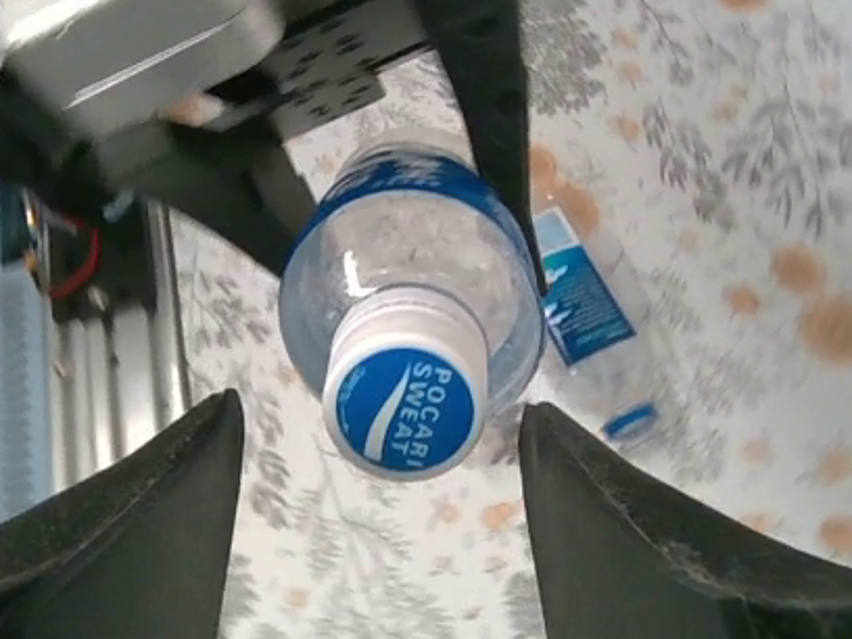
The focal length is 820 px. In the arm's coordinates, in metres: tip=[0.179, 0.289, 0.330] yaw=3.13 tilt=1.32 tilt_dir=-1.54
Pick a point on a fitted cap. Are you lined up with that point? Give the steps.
Fitted cap: at (408, 406)
Where the gripper would land if lowered straight down: (380, 417)
Gap right in the image: about 0.005 m
Gap up in the image: about 0.000 m
Image right, in the arm's axes = (cos(yaw), sin(yaw)) = (cos(3.13), sin(3.13)) = (-1.000, 0.012)
Image up, in the arm's axes = (-sin(yaw), cos(yaw)) = (-0.012, -1.000)
Move = gap right * image right + gap up * image up = 0.005 * (-1.000, 0.012) + 0.000 * (-0.012, -1.000) = (-0.005, 0.000) m
Target = tip + move = (0.179, 0.289) + (-0.005, 0.000) = (0.174, 0.289) m
Distance to move = sqrt((-0.005)^2 + 0.000^2) = 0.005 m
Lined up (within 0.02 m)? 0.005 < 0.02, so yes
